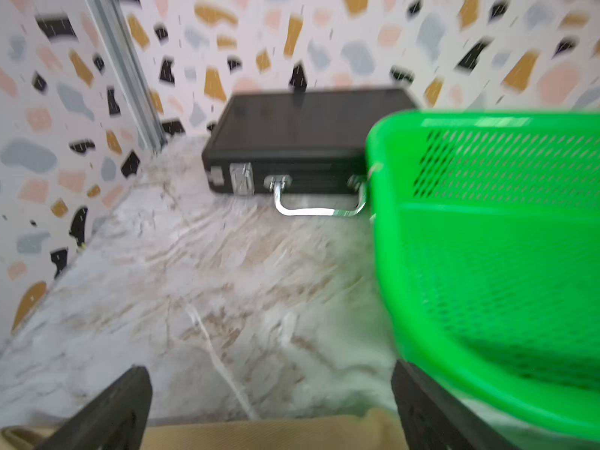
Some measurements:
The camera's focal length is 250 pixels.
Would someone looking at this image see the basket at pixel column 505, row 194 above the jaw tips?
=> yes
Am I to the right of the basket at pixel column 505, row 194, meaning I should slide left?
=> no
